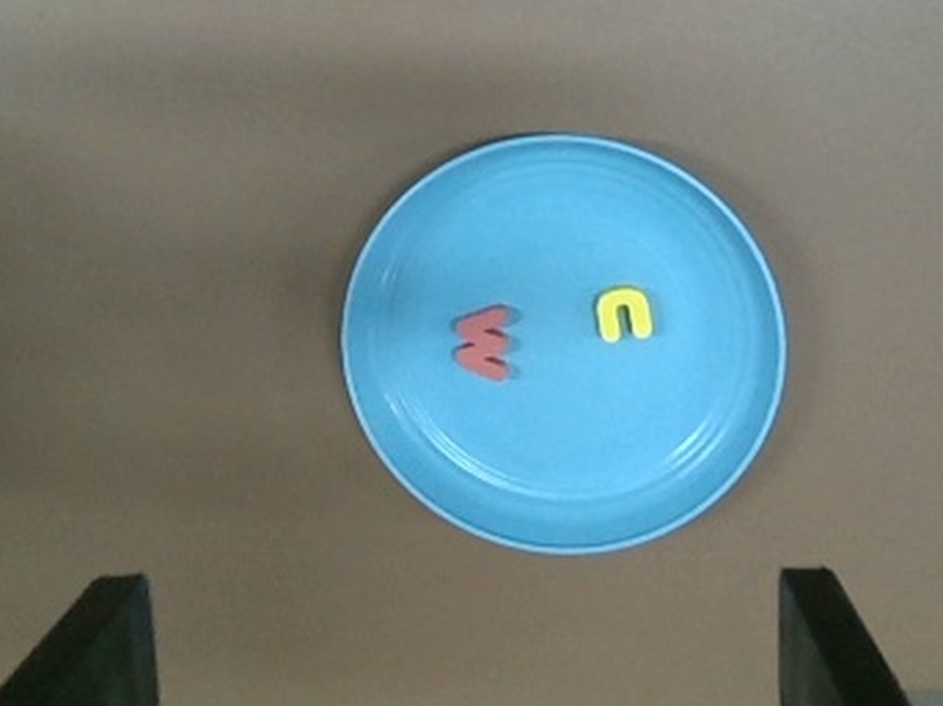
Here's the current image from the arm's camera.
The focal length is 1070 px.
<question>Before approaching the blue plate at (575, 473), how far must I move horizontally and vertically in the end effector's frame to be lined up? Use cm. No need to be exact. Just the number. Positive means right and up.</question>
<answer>3, -11</answer>
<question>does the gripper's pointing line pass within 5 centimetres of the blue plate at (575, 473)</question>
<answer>No.</answer>
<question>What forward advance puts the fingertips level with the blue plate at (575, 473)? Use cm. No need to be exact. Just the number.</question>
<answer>33</answer>
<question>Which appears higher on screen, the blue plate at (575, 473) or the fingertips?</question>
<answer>The blue plate at (575, 473).</answer>
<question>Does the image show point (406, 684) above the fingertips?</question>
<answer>No.</answer>
